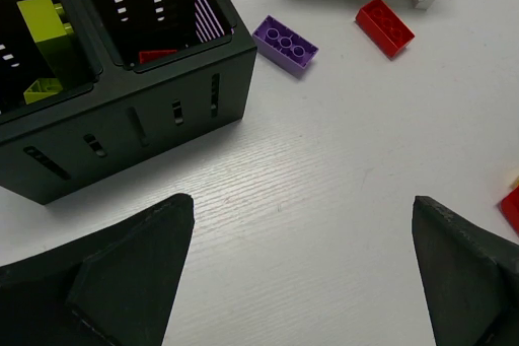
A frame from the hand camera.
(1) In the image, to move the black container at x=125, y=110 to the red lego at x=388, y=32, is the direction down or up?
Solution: Up.
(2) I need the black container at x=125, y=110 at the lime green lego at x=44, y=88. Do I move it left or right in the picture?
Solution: Left.
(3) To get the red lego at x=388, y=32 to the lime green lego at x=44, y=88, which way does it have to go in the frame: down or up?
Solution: Down.
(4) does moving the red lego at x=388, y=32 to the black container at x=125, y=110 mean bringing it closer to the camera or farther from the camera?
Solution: Closer.
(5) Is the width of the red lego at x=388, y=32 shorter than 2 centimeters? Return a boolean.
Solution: False
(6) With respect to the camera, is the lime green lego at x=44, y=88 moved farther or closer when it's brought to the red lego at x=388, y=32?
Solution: Farther.
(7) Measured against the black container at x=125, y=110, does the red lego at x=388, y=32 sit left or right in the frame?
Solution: Right.
